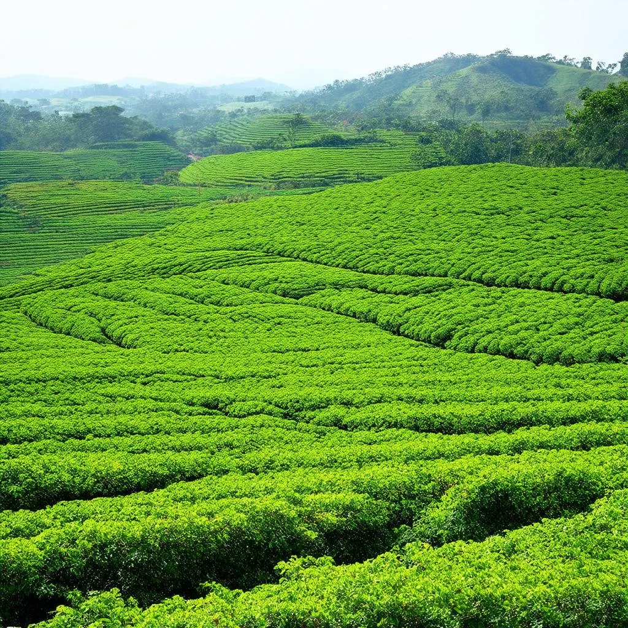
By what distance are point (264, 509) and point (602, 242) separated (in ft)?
134

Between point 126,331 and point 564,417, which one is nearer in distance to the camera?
point 564,417

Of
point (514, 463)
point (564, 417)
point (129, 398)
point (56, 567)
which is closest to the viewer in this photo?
point (56, 567)

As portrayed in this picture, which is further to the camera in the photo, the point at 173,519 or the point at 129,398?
the point at 129,398

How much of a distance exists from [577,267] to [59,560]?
4081 cm

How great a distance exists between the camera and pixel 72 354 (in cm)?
4138

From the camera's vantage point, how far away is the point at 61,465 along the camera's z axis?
2447 centimetres

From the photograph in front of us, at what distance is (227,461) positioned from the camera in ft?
83.5

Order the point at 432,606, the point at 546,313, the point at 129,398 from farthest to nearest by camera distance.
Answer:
the point at 546,313, the point at 129,398, the point at 432,606

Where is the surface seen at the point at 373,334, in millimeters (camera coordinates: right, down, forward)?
(4135, 1436, 42281)

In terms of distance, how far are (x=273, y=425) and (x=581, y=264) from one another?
1173 inches

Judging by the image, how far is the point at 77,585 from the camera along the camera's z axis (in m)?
18.5

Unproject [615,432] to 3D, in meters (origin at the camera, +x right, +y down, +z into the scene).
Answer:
(12.34, 4.86, 24.77)

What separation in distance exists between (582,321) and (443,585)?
1111 inches

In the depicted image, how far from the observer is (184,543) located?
62.2 ft

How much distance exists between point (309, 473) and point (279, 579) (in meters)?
6.42

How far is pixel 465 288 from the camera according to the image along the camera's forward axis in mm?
46938

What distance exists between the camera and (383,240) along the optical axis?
59.2 m

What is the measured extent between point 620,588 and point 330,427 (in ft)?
54.6

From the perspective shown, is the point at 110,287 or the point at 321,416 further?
the point at 110,287

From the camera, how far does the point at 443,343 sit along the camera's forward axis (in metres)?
40.3

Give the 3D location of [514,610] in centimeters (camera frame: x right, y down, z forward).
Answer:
(467, 691, 1410)

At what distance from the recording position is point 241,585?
19156mm
